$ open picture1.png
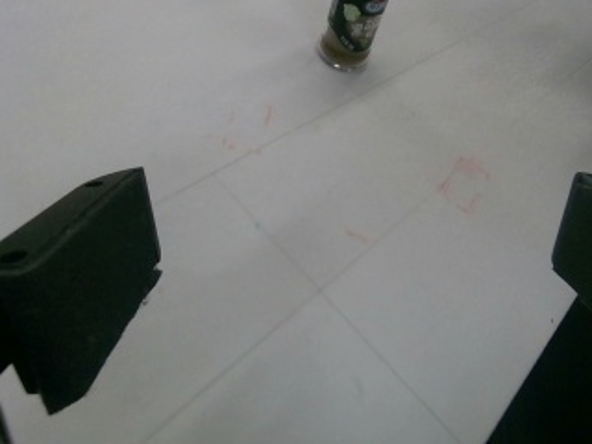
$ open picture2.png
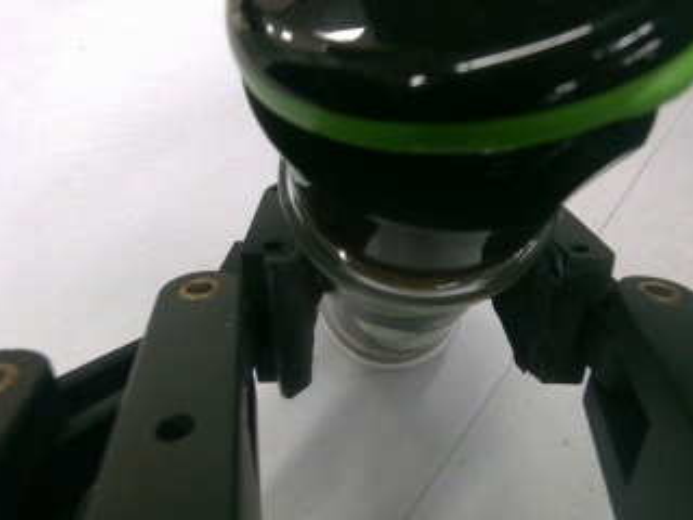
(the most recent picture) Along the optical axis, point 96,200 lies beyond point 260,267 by 0.09 metres.
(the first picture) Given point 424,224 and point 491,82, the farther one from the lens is point 491,82.
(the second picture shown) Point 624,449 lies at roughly 0.05 metres from the camera.
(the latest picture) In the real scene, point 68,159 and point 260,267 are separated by 0.13 metres, point to point.
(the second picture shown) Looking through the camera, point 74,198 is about 0.16 metres away.
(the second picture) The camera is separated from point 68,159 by 0.17 metres.
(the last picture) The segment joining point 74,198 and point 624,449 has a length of 0.17 metres.
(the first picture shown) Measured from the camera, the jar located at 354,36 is 0.28 metres away.
